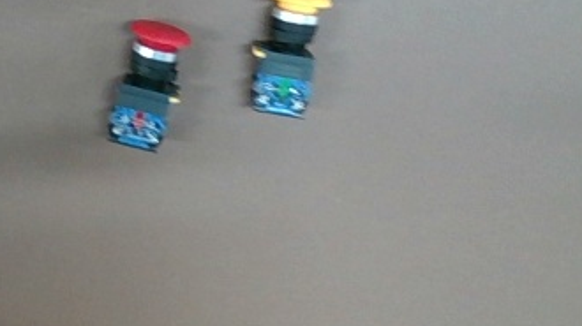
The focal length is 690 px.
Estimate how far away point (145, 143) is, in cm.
43.3
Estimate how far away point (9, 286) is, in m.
0.490
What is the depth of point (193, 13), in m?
0.437
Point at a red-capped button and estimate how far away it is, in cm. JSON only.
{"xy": [156, 36], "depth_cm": 41.2}
